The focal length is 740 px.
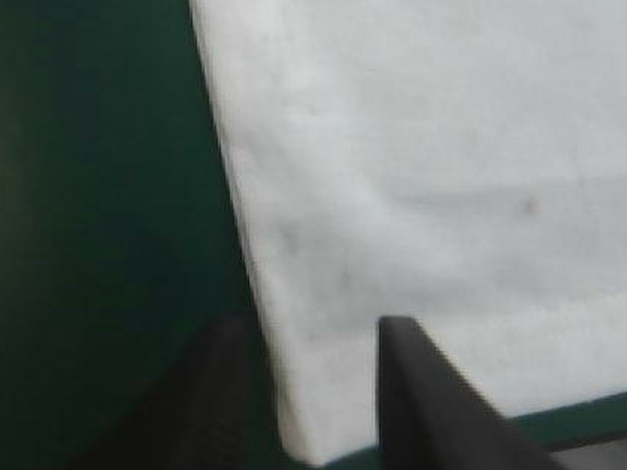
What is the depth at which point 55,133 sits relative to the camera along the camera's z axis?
6.05 inches

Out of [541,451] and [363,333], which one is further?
[363,333]

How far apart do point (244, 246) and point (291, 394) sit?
0.035m

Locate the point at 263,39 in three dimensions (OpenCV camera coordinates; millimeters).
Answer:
(-10, -41, 152)

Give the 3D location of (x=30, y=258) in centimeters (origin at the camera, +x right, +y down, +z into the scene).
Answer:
(-6.0, 0.5, 15.9)

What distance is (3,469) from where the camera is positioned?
0.169 meters

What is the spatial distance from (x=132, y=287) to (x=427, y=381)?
0.087m

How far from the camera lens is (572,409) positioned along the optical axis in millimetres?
182

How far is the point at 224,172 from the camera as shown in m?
0.158

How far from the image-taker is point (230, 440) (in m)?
0.107

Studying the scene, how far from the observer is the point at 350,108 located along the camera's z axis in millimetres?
158

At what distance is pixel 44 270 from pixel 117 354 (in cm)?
2.4

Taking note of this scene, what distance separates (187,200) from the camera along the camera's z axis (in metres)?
0.160

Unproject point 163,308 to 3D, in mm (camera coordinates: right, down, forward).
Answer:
(-33, 16, 165)

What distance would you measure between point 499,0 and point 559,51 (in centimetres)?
1.8

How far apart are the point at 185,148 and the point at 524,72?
76 millimetres

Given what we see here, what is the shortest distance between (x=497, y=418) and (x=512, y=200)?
0.285ft

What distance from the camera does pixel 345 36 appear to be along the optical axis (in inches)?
6.08

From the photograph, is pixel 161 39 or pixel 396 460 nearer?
pixel 396 460

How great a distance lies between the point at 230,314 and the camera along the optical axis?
0.547 ft

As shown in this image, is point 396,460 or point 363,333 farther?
point 363,333
